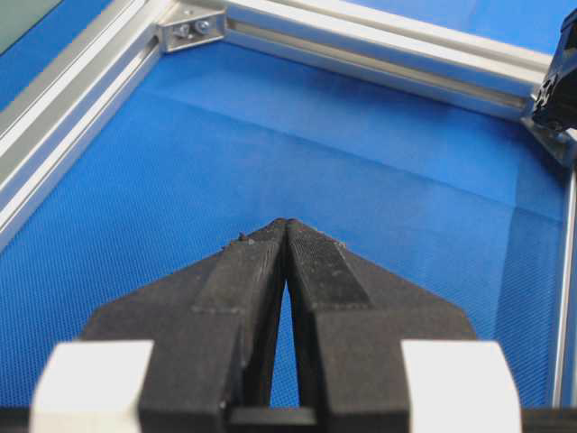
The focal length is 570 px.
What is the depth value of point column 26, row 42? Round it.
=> It's roughly 34 cm from the lens.
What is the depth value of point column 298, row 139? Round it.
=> It's roughly 30 cm from the lens.
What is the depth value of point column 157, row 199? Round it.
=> It's roughly 27 cm from the lens.
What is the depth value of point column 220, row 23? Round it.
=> It's roughly 34 cm from the lens.
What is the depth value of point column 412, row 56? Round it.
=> It's roughly 31 cm from the lens.
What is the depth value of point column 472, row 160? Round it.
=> It's roughly 30 cm from the lens.
